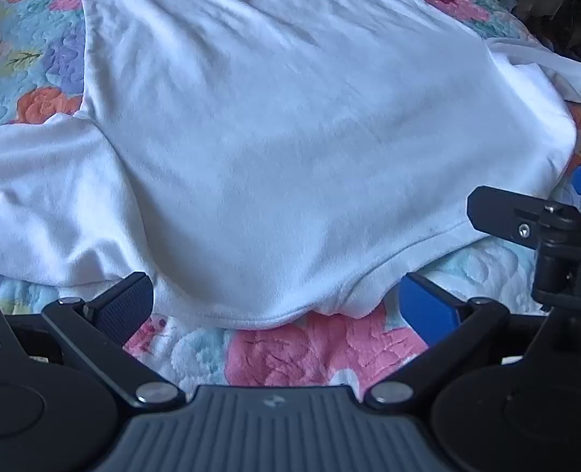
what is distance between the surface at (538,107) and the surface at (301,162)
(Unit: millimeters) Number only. 287
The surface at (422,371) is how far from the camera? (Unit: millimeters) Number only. 71
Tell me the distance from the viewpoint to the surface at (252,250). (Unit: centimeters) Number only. 28.2
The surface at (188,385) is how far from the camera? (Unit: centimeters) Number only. 23.4
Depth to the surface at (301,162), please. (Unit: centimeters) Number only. 32.4
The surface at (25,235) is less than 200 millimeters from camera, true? no
